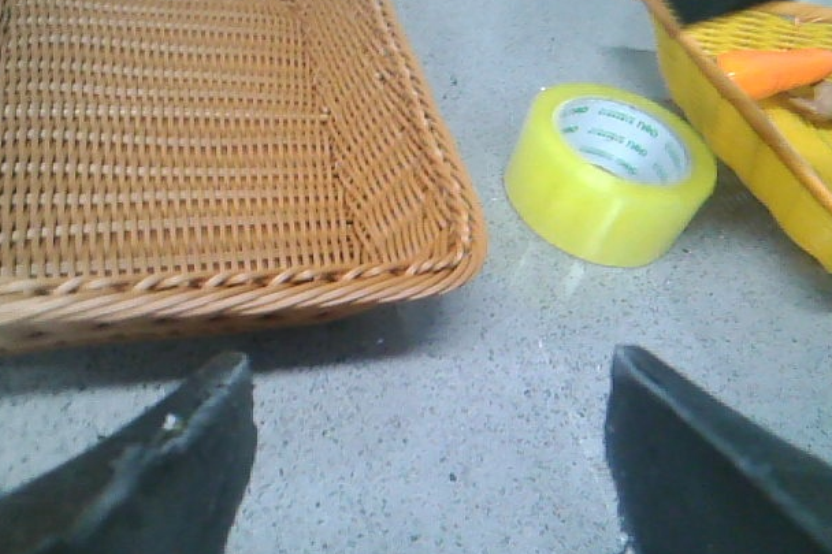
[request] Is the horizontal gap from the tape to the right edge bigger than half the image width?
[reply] no
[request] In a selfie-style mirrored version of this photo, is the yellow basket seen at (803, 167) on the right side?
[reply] no
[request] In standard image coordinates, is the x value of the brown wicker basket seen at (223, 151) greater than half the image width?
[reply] no
